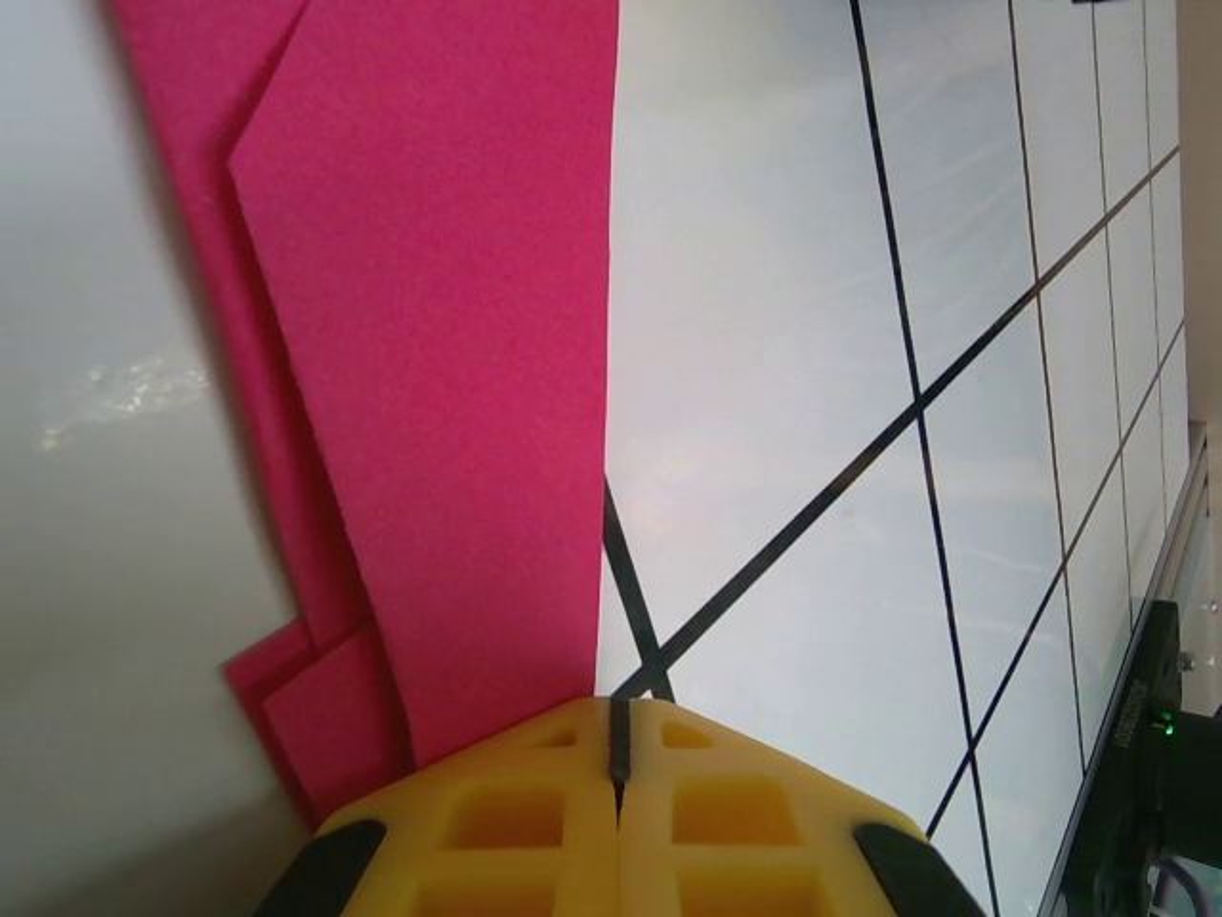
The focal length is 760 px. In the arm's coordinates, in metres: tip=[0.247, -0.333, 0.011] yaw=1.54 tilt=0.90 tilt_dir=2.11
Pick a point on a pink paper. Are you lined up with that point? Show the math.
Pink paper: pixel (422, 161)
Going straight down, the gripper lands at: (582, 725)
Gap right in the picture ~ -0.027 m
Gap up in the picture ~ 0.064 m
Picture right, in the arm's axes = (cos(yaw), sin(yaw)) = (cos(1.54), sin(1.54)) = (0.031, 1.000)
Picture up, in the arm's axes = (-sin(yaw), cos(yaw)) = (-1.000, 0.031)
Move = gap right * picture right + gap up * picture up = -0.027 * (0.031, 1.000) + 0.064 * (-1.000, 0.031) = (-0.065, -0.025) m
New position = tip + move = (0.247, -0.333) + (-0.065, -0.025) = (0.182, -0.358) m
Distance to move = sqrt((-0.065)**2 + (-0.025)**2) = 0.070 m
Lined up (within 0.02 m)? 0.070 >= 0.02, so no
